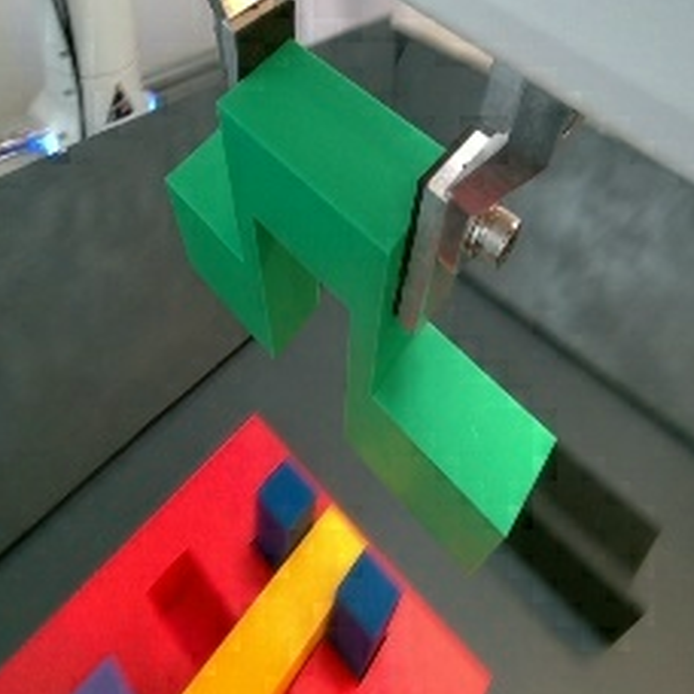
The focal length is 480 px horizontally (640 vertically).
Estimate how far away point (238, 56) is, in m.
0.139
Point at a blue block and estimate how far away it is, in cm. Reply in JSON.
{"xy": [284, 500], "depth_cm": 31.2}
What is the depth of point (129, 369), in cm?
45.1
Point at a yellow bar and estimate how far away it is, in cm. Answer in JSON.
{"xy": [275, 640], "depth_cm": 29.0}
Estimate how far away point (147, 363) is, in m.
0.462
